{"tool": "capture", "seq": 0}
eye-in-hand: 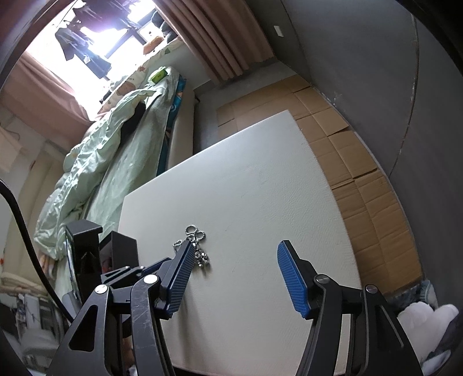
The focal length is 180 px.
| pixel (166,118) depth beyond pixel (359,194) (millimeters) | 252 |
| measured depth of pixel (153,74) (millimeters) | 933 |
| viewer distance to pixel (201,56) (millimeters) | 1072 |
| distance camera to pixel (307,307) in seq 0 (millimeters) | 62 |
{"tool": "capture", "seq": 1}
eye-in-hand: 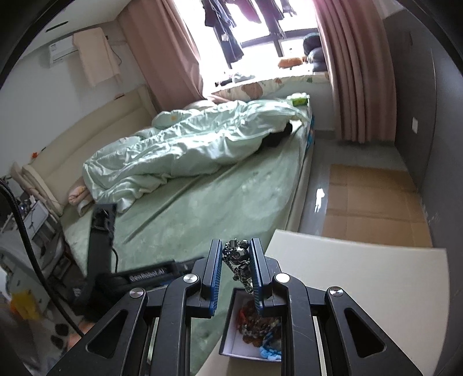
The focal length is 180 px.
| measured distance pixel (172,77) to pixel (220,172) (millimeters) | 1639 |
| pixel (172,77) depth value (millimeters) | 1534 |
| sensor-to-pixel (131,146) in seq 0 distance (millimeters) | 581 |
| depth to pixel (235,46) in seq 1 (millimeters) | 1474 |
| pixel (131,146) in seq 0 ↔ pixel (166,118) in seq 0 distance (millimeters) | 289 |
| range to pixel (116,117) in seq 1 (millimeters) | 1663 |
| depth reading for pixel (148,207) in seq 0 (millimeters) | 334 |
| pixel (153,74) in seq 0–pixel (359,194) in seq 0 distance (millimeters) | 1393 |
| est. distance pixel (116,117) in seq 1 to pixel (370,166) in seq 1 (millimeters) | 2640 |
